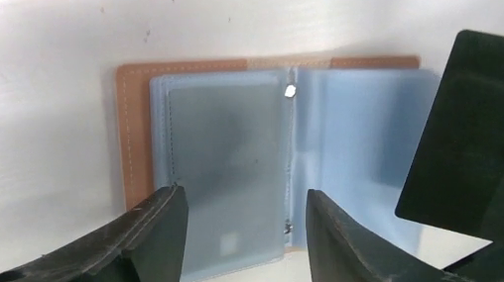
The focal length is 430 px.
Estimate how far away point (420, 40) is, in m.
0.237
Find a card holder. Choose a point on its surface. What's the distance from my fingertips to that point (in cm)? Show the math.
Where the fingertips would meet: pixel (244, 196), depth ≈ 14.9 cm
Card holder: pixel (253, 145), depth ≈ 20.2 cm
Ahead = object depth - fingertip depth = 20.2 - 14.9 = 5.3 cm
Right of the fingertips ≈ 0.3 cm
Down from the fingertips ≈ -1.8 cm
Straight-line distance = √(ahead² + right² + down²) = √(5.3² + 0.3² + (-1.8)²) = 5.6 cm
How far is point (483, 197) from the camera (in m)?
0.174
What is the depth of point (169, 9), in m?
0.173
